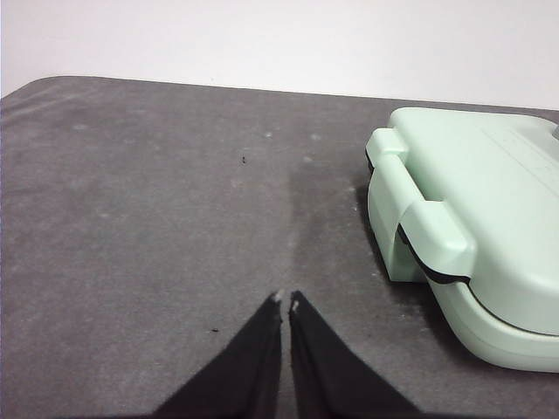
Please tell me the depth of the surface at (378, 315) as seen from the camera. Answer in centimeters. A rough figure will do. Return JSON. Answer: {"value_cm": 28}
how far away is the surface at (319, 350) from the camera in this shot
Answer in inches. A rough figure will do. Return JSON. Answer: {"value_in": 3}
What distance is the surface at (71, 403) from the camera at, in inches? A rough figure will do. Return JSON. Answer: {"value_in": 8}
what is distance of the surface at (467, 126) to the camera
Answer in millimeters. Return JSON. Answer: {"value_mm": 351}
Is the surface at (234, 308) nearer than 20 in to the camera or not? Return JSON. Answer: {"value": true}
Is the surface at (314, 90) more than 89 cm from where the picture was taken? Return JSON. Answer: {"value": false}
